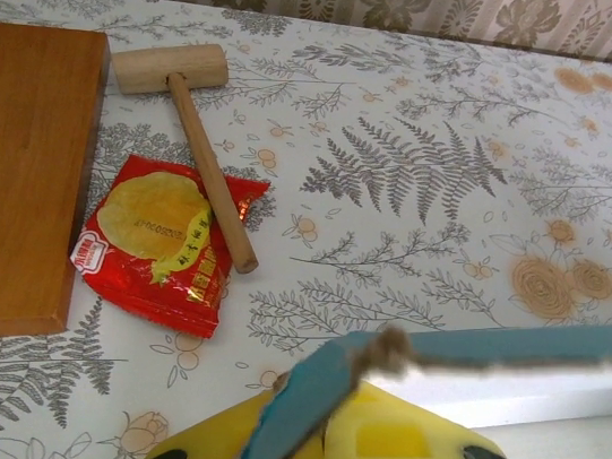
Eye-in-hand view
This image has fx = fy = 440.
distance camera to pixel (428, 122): 34.7 cm
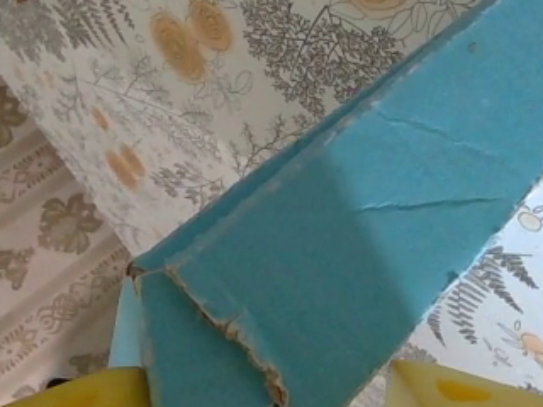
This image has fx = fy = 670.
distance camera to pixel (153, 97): 38.9 cm
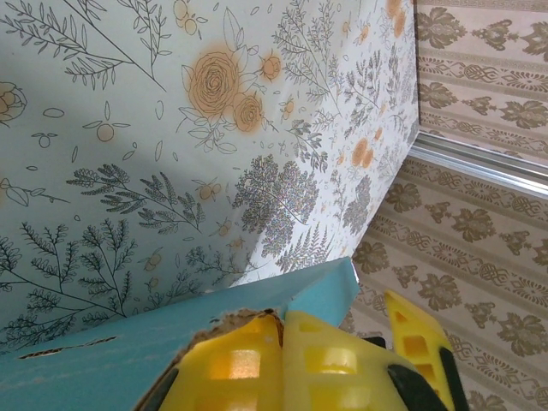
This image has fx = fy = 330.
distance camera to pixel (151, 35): 17.2 cm
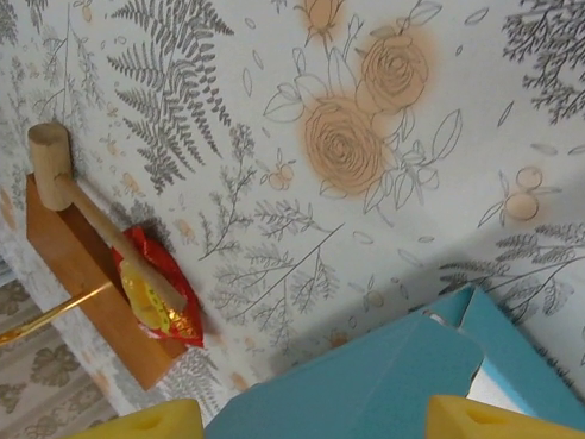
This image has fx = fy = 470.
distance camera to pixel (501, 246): 17.4 cm
